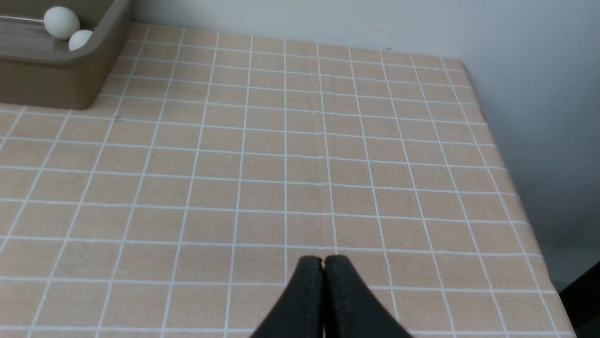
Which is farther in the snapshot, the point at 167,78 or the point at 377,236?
the point at 167,78

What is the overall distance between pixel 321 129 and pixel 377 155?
0.240 feet

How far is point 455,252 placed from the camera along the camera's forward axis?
16.36 inches

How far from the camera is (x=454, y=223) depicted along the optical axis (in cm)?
44.0

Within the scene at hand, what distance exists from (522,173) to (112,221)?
2.471 ft

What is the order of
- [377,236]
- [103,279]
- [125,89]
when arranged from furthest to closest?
[125,89], [377,236], [103,279]

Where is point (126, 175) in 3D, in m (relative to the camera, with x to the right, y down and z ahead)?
(-0.182, -0.001, 0.425)

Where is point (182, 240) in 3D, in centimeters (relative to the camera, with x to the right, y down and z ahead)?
(-11.4, 5.7, 38.5)

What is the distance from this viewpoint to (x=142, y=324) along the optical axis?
332mm

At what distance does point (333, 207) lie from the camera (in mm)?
432

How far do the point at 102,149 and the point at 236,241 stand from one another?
179mm

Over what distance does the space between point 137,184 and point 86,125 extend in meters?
0.105

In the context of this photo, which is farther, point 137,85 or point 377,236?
point 137,85

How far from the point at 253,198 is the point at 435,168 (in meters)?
0.214

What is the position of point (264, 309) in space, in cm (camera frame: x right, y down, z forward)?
(-3.7, 11.0, 35.2)

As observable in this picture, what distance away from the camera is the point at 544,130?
75.4 cm

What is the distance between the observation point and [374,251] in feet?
1.325

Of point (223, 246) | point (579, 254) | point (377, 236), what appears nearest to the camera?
point (223, 246)

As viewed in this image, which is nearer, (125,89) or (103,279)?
(103,279)

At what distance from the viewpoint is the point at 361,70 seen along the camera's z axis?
1.976 feet

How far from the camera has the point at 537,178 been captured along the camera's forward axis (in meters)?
0.851

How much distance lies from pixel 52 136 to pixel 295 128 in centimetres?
25.8

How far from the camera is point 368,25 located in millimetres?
615
